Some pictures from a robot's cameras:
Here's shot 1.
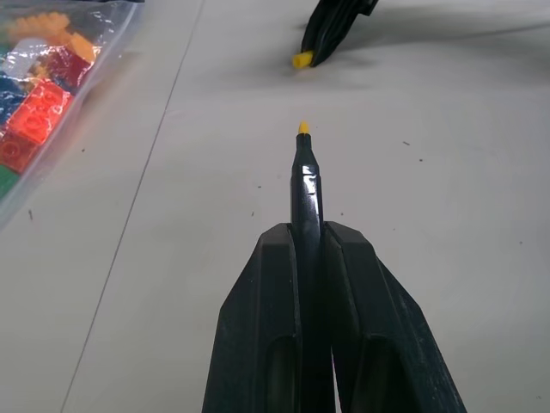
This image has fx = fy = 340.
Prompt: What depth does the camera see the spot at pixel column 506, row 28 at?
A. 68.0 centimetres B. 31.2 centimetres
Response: B. 31.2 centimetres

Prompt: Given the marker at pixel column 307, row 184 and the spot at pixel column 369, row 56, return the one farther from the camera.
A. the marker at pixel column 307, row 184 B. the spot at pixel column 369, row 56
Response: B. the spot at pixel column 369, row 56

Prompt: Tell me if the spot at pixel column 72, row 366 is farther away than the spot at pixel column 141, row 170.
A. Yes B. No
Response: B. No

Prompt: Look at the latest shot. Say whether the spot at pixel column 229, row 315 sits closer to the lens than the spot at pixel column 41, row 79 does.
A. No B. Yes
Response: B. Yes

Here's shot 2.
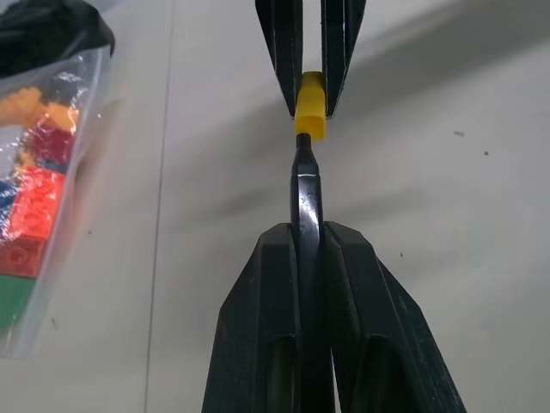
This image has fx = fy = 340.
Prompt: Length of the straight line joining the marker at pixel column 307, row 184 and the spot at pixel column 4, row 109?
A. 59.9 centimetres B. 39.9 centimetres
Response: B. 39.9 centimetres

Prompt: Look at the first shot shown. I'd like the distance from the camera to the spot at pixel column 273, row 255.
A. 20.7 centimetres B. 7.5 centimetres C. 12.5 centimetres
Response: B. 7.5 centimetres

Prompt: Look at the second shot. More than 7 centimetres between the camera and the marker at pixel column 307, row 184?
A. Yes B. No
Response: A. Yes

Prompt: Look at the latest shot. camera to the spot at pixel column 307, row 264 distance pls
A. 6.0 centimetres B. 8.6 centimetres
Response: B. 8.6 centimetres

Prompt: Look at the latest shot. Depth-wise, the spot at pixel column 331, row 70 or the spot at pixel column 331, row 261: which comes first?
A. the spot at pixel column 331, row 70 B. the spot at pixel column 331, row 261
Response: B. the spot at pixel column 331, row 261

